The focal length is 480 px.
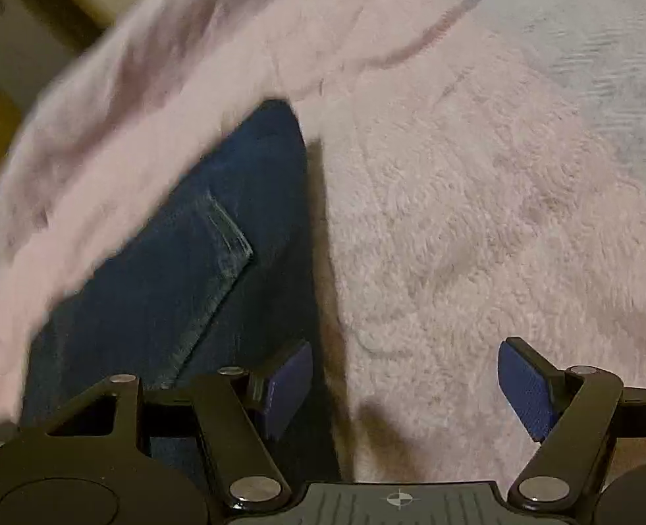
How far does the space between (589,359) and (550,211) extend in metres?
0.056

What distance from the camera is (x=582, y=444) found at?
0.064 metres

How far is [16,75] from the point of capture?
194.5cm

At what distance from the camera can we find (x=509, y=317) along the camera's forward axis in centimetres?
14.2

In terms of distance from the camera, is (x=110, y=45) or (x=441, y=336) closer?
(x=441, y=336)

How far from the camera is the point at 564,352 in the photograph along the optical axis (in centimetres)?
12.4

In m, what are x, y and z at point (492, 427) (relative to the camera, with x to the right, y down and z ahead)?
(0.047, 0.048, 0.127)

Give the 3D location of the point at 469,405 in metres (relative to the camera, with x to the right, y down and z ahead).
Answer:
(0.042, 0.043, 0.136)

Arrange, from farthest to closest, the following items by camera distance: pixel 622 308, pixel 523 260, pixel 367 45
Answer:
pixel 367 45 → pixel 523 260 → pixel 622 308

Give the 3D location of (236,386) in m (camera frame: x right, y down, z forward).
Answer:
(-0.018, 0.025, 0.097)

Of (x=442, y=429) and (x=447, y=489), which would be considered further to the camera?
(x=442, y=429)

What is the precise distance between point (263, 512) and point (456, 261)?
128 millimetres

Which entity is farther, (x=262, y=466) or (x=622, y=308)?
(x=622, y=308)

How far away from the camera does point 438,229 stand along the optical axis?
181mm

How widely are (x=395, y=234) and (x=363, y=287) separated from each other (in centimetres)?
2.5

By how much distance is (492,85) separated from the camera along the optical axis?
0.670ft

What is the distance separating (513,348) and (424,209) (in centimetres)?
9.2

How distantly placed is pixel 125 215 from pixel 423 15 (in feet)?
1.102

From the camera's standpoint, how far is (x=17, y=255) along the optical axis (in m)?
0.661

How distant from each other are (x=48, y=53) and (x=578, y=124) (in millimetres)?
2436

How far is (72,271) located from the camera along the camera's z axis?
1.633 ft

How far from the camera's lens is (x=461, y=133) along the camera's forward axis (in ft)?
0.661

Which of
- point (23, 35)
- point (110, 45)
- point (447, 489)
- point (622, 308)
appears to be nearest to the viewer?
point (447, 489)
